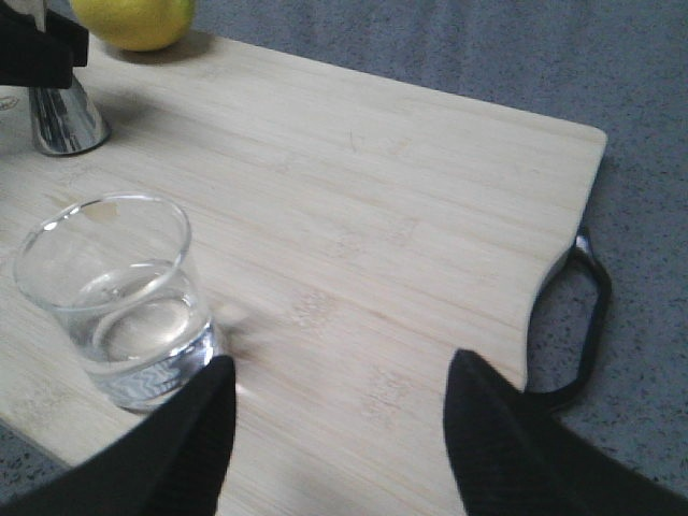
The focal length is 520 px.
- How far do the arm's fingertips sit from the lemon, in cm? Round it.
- 31 cm
